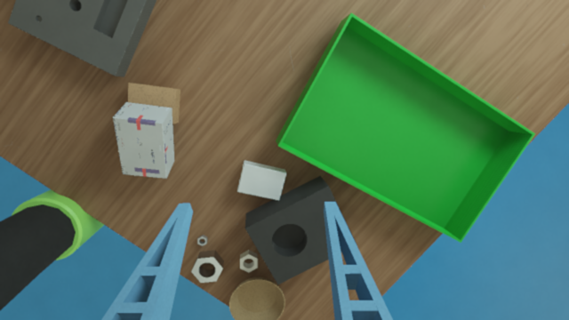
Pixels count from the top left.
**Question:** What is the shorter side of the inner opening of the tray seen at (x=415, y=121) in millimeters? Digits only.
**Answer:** 175

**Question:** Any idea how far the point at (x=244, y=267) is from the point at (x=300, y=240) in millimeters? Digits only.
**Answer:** 94

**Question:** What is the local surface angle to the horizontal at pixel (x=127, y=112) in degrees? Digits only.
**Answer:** 67

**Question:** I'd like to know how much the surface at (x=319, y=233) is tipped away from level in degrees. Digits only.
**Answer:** 0

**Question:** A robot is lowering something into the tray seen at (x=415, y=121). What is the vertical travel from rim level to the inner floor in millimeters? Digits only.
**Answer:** 40

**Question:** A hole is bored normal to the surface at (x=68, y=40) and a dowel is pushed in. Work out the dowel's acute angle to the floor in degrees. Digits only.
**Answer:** 90

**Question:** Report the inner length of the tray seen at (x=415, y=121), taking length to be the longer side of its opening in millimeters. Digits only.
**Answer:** 297

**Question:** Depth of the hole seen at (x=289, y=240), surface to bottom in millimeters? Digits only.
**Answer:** 22

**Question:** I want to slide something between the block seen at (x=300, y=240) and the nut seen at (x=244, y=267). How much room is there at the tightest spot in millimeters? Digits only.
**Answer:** 16

